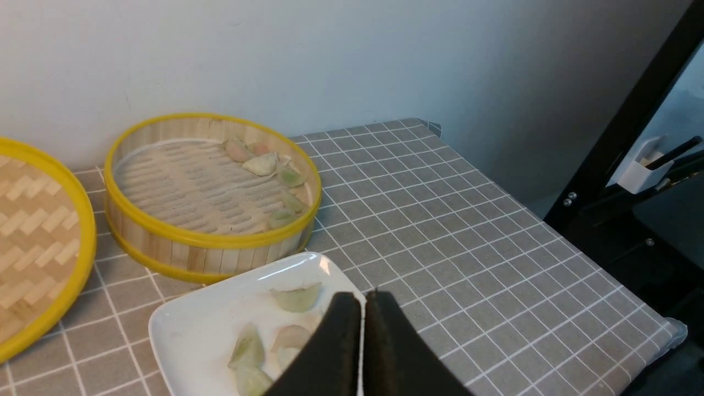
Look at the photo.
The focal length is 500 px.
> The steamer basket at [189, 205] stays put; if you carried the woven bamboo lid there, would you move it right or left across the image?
Right.
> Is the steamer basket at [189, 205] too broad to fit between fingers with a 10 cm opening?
Yes.
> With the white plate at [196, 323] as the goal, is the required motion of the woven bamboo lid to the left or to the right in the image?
Right.
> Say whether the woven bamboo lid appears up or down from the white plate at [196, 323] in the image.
Up.
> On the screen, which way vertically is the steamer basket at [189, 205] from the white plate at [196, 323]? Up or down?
Up.
